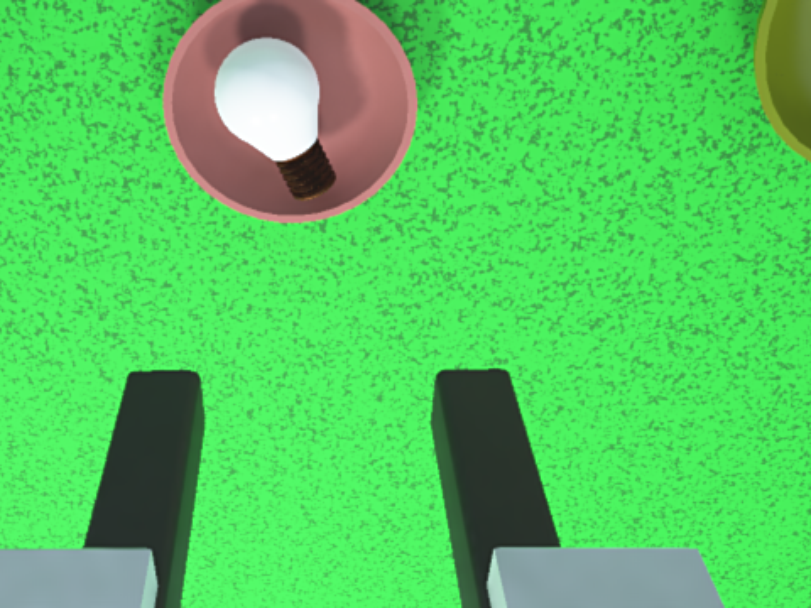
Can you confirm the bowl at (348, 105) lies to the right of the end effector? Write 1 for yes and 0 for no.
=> 1
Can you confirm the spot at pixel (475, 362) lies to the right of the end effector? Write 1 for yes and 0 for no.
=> 1
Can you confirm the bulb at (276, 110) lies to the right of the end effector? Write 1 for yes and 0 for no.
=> 0
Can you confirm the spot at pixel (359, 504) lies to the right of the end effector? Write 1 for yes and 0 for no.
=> 1
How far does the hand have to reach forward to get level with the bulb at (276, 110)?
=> 0.153 meters or so.
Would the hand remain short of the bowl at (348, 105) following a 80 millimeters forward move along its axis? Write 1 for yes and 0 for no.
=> 1
